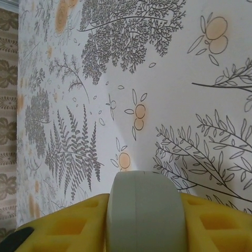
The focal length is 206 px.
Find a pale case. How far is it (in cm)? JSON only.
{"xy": [144, 210], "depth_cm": 7.3}
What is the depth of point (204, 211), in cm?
7.2
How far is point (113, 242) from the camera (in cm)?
6.8
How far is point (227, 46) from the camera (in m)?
0.086
